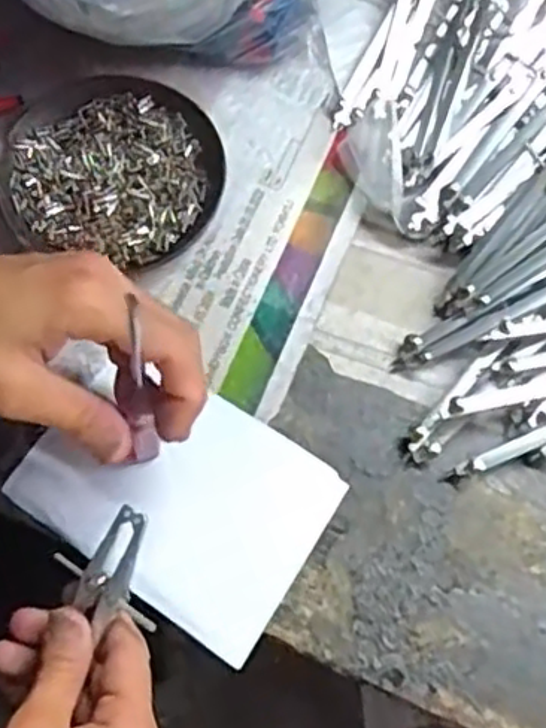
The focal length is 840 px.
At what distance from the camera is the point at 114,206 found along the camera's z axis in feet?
1.40

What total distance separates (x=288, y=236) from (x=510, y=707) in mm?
242

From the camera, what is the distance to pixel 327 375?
1.407 ft

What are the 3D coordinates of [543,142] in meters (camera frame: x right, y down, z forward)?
(0.143, -0.118, 0.439)

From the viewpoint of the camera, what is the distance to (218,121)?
1.514ft

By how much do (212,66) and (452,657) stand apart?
32.9 centimetres

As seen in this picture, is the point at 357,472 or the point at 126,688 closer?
the point at 126,688

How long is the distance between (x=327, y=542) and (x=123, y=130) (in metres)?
0.24

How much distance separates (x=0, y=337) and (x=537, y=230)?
26.8 centimetres

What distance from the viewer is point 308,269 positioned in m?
0.45

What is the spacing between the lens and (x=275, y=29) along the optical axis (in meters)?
0.45

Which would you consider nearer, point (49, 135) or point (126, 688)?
point (126, 688)

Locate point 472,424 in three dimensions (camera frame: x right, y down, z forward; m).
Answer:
(0.096, 0.027, 0.419)

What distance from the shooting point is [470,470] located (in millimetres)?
412

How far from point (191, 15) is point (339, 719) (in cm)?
76.5

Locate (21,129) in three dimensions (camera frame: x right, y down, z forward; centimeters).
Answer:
(-13.5, -12.7, 43.7)

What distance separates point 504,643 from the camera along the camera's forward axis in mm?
398

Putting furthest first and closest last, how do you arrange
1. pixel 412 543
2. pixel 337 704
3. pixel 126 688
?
pixel 337 704
pixel 412 543
pixel 126 688

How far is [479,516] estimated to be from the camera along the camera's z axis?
41.3 centimetres

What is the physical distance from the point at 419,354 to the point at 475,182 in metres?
0.10

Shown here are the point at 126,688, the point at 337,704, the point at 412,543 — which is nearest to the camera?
the point at 126,688

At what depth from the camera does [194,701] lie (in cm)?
94.9

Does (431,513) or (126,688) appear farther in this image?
(431,513)
